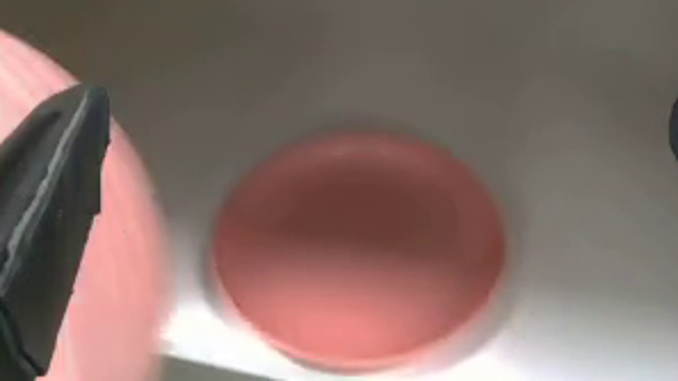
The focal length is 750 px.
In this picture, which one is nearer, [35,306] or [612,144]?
[35,306]

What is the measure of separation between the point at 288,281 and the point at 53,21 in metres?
0.384

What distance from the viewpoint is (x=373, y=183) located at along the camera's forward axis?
0.482 meters

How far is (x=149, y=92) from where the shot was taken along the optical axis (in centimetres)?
60.5

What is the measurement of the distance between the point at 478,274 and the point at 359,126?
0.184 metres

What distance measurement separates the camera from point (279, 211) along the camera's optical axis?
0.474m

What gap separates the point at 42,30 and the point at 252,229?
33.0 centimetres

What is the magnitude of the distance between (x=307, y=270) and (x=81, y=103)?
33.8cm

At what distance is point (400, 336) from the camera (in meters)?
0.416

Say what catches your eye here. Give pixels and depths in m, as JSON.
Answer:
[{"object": "red plate", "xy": [359, 249], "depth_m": 0.460}, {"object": "shelf", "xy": [594, 336], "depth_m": 0.437}]

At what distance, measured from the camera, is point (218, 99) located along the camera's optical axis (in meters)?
0.604

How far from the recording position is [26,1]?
700 mm

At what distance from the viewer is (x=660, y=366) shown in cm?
42.3

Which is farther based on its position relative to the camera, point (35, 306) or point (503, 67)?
point (503, 67)

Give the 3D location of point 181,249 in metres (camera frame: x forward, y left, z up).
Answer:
(0.479, 0.099, -0.038)

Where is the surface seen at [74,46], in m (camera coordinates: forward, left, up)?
(0.643, 0.229, 0.124)

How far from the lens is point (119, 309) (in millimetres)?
176

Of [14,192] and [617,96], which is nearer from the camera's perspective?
[14,192]
